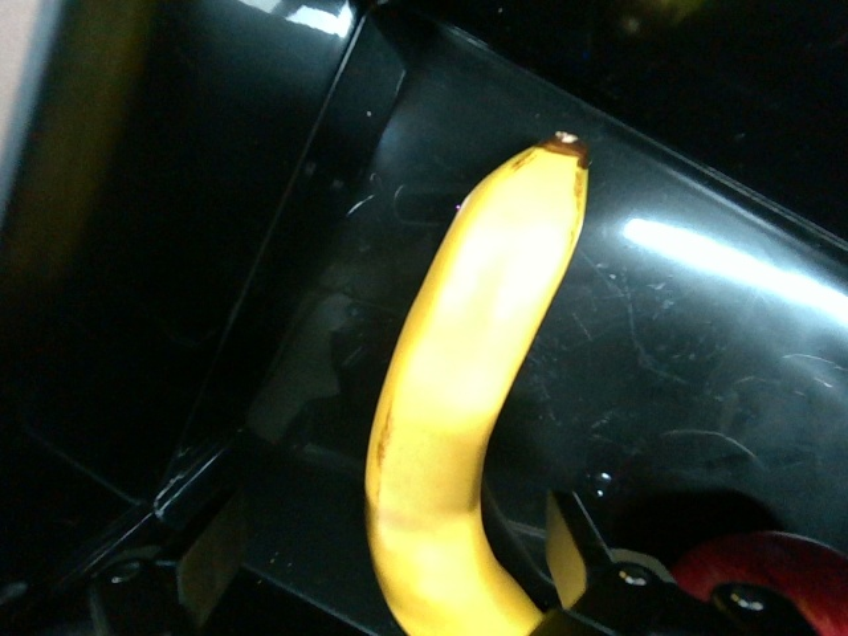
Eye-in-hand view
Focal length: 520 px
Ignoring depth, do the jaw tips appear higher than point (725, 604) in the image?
yes
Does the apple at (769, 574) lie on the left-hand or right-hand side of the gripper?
right
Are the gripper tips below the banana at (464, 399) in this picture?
yes
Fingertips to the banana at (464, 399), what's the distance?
~50 millimeters
